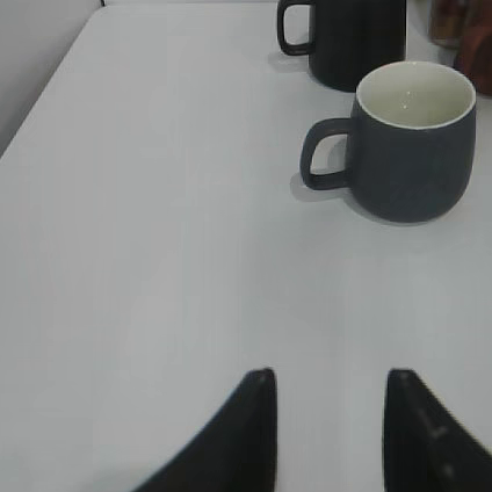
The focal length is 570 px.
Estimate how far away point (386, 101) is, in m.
0.399
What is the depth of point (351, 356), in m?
0.331
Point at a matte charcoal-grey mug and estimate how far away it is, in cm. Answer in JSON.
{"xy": [410, 129], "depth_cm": 34.4}
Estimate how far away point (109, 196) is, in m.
0.429
